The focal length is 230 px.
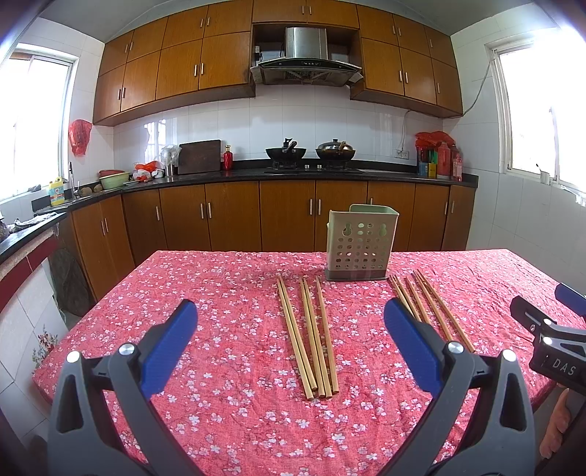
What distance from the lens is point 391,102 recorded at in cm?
170.5

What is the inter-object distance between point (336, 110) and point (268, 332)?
209.3 cm

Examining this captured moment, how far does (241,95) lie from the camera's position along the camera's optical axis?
5.423 ft

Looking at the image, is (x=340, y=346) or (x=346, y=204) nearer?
(x=340, y=346)

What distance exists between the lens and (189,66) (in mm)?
1289

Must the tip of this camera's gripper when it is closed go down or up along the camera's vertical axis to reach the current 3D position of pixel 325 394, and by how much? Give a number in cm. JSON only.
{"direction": "down", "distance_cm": 13.3}

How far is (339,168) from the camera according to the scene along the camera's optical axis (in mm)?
1705

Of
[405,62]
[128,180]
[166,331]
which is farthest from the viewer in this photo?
[128,180]

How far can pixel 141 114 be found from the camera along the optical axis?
1618mm

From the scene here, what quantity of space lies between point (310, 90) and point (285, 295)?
203.6 centimetres

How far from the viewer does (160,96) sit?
1359mm

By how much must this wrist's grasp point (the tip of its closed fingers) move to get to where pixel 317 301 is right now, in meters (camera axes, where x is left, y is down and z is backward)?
(-0.045, 0.075, -0.254)

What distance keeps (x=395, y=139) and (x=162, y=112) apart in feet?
7.80

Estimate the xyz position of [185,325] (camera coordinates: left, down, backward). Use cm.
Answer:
(5.2, 4.2, -9.5)

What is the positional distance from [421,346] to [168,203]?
1727 mm

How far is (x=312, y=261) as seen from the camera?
0.53m

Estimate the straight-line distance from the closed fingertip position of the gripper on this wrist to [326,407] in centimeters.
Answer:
16.0

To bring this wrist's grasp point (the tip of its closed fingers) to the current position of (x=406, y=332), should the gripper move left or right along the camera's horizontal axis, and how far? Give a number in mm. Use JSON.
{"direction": "right", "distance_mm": 52}

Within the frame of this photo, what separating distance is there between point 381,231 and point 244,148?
5.970 feet

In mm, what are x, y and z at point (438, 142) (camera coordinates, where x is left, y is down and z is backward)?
(-1411, -923, -1682)

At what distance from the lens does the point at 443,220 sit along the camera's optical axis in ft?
5.38

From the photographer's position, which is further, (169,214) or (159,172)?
(159,172)

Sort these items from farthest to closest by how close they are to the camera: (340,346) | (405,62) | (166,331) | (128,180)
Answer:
(128,180) > (405,62) > (340,346) > (166,331)

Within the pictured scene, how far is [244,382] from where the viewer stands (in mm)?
220

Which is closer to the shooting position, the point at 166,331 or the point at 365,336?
the point at 166,331

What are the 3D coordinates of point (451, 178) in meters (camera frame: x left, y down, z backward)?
(-1.503, -0.573, -1.674)

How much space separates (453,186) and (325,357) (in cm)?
195.2
